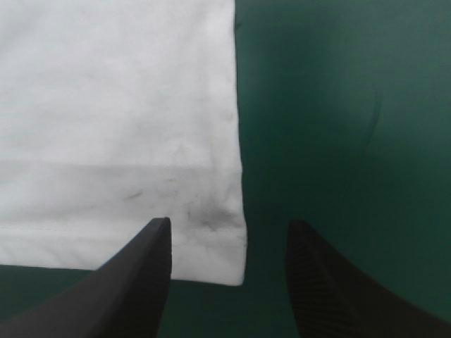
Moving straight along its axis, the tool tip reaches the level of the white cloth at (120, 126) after 32 millimetres.
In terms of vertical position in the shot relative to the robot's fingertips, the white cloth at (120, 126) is further up.
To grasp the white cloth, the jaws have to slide left.
